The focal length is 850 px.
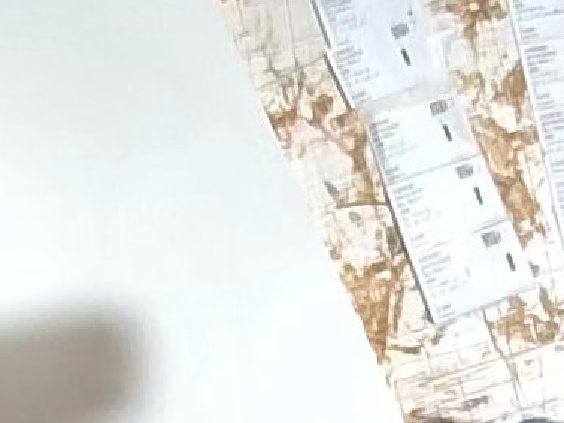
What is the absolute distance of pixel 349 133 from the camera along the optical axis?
1.631 feet

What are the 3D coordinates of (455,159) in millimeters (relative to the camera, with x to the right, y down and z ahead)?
(101, -30, 488)

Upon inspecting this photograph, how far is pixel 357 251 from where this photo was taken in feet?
1.594

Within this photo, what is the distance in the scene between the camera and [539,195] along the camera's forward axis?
0.481 meters

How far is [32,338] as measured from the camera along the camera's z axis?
0.475 metres

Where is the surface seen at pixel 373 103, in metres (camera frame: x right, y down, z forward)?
(0.054, -0.063, 0.494)

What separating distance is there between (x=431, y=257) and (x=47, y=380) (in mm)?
217

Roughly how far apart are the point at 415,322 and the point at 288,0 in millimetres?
206

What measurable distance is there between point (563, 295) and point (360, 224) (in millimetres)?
120

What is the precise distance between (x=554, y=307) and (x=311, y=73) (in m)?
0.194

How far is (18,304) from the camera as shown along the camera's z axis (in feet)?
1.569

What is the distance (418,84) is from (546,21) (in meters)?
0.088

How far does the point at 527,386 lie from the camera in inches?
18.28

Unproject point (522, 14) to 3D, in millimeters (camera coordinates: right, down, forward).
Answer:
(145, -119, 500)

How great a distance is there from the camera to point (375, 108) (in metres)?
0.493

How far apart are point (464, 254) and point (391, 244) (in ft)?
0.137

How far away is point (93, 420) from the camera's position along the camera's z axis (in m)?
0.467

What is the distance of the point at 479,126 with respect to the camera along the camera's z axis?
1.613ft
